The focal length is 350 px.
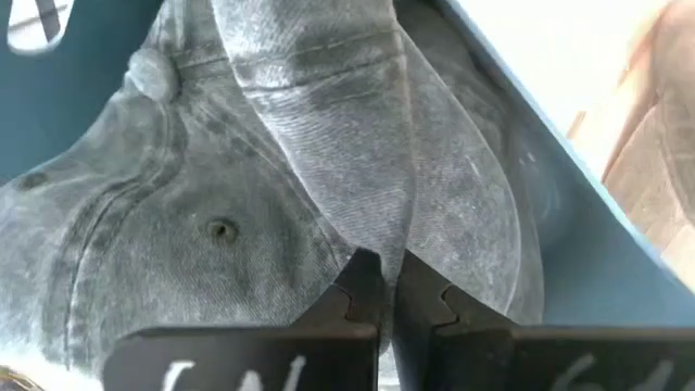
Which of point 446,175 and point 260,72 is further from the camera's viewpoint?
point 446,175

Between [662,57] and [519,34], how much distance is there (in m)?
0.06

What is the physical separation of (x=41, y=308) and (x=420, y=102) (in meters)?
0.13

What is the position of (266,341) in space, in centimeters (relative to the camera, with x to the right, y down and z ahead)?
(-0.8, 1.4, 3.5)

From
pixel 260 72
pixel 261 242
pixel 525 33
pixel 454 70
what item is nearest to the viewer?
pixel 260 72

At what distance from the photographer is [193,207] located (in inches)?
4.66

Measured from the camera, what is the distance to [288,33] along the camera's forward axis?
0.289 ft

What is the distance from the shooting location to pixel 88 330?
0.336ft

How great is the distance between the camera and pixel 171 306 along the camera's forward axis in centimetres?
10.7

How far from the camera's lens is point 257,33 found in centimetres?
8.8

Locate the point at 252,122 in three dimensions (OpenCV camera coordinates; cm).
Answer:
(-3.5, -2.8, 12.7)

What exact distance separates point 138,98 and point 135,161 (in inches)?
0.98

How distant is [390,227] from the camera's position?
99 mm

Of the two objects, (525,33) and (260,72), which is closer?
(260,72)

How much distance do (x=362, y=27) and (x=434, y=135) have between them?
4.4 cm

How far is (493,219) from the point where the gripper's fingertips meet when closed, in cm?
4.5

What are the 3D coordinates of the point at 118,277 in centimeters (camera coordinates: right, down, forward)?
(-7.1, 2.4, 10.6)

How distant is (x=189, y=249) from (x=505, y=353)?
0.334 ft

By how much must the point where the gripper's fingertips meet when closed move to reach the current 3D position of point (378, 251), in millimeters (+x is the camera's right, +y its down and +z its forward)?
(-2, -5, -14)

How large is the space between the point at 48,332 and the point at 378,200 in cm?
10.2

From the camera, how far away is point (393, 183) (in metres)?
0.10

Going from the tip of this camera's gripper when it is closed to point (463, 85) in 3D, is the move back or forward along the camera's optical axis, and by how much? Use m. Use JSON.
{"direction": "forward", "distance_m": 0.031}

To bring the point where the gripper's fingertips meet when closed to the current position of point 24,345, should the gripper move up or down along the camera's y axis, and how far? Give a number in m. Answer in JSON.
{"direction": "down", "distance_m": 0.023}

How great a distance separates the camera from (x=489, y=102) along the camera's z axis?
5.66 inches

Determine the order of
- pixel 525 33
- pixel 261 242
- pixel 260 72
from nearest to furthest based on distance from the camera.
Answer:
pixel 260 72 < pixel 261 242 < pixel 525 33

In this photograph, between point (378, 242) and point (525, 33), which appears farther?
point (525, 33)

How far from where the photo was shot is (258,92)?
0.10m
